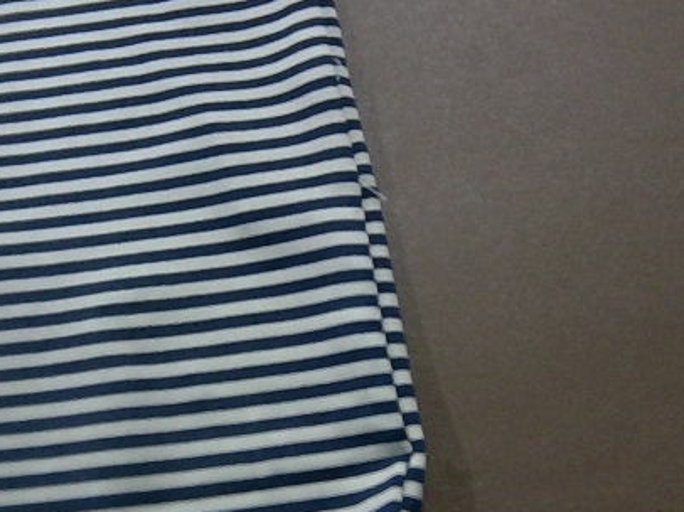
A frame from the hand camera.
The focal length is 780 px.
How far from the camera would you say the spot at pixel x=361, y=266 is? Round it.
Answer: 19 centimeters
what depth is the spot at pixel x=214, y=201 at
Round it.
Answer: 20 centimeters
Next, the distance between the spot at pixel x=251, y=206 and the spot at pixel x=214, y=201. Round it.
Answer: 1 centimeter
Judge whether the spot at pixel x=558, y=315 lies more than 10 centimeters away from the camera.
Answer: Yes
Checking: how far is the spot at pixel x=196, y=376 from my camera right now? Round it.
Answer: 18 centimeters
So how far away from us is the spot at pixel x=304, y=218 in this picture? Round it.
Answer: 19 centimeters
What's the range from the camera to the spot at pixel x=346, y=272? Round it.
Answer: 19 centimeters
